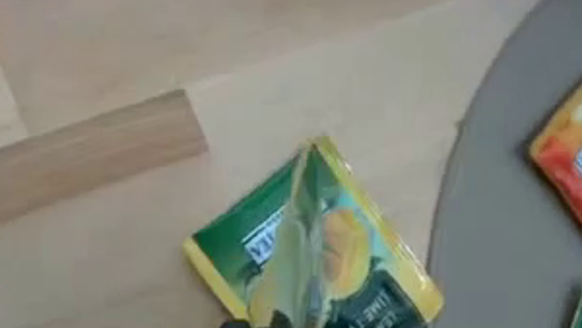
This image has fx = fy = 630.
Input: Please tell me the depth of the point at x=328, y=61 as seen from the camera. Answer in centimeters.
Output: Around 23.3 centimeters.
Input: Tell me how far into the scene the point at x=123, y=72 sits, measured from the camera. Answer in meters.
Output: Around 0.201 meters.
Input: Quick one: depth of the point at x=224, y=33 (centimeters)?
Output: Around 21.9 centimeters.
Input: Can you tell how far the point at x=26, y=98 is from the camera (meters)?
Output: Around 0.187 meters.
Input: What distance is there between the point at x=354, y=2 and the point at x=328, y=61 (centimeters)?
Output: Around 2.6 centimeters.
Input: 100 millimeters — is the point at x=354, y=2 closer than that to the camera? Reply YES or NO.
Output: NO.
